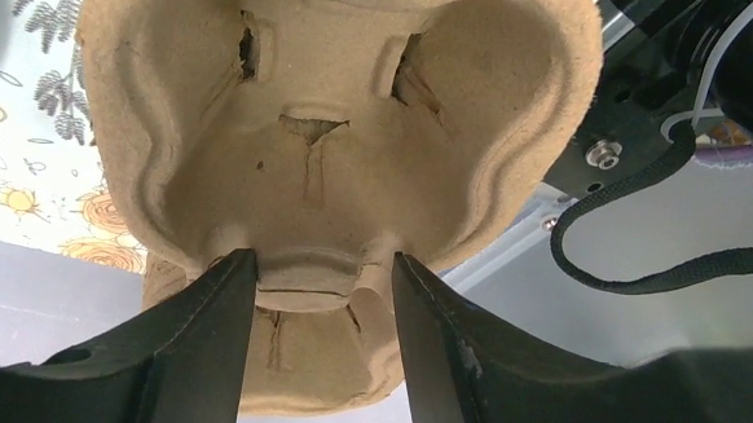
Q: How far must I push the gripper forward so the fingertips line up with the pulp cup carrier at (x=339, y=145)? Use a full sentence.
A: Measured along the approach axis, the fingertips are short of the pulp cup carrier at (x=339, y=145) by 0.035 meters.
